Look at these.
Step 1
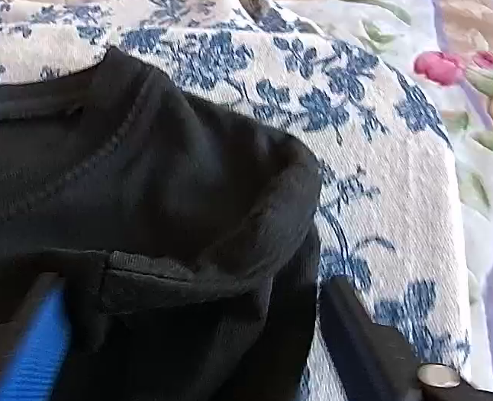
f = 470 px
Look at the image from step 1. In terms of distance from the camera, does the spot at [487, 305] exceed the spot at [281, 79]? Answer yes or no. Yes
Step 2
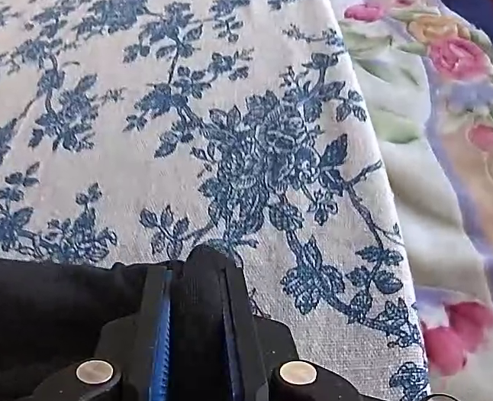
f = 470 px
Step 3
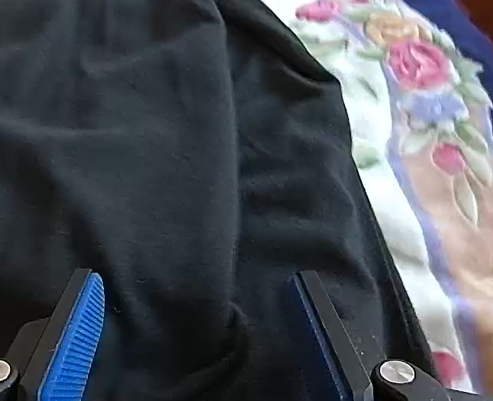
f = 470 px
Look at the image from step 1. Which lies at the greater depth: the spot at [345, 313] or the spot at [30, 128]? It's the spot at [30, 128].
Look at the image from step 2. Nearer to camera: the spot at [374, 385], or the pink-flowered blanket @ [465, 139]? That would be the spot at [374, 385].
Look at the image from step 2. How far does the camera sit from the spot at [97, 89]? It's 200 mm away.
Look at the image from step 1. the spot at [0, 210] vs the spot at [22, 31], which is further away The spot at [22, 31].
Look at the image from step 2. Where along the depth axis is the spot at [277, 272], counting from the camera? Roughly 135 mm.
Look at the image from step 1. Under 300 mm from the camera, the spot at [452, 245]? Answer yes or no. Yes
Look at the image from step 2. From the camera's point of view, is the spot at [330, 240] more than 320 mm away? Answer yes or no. No
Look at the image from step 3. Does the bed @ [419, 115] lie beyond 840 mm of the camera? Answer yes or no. No
